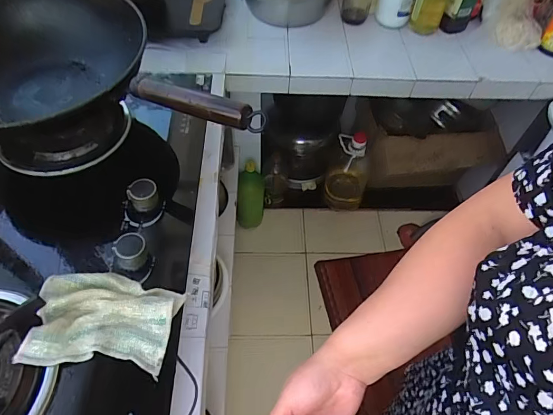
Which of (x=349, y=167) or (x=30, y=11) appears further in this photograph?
(x=349, y=167)

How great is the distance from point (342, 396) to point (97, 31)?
0.648 m

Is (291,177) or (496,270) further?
(291,177)

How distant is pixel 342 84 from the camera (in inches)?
37.72

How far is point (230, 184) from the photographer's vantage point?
1.260 m

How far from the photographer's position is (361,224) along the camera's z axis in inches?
60.76

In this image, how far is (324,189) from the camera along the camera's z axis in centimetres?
156.8

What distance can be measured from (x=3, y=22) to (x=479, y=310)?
790mm

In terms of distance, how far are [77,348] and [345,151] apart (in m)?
1.046

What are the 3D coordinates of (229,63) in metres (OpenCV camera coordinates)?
(-0.130, -0.395, 1.074)

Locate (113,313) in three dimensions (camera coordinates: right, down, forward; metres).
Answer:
(-0.191, 0.124, 0.457)

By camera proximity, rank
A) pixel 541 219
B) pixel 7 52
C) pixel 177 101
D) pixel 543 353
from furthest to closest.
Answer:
pixel 7 52, pixel 177 101, pixel 541 219, pixel 543 353

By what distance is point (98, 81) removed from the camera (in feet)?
2.134

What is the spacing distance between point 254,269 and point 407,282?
1.081m

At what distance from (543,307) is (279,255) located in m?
1.219

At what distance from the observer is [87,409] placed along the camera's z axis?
0.421m

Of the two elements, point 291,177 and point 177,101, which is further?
point 291,177

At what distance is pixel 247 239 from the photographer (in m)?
1.479

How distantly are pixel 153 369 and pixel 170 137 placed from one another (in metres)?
0.511

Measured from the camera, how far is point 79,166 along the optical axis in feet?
2.004

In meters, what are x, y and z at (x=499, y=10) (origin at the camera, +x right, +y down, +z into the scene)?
(0.546, -0.483, 0.958)

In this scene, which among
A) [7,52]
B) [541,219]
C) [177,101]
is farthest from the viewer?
[7,52]

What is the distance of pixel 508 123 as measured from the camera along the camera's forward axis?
1.247 m
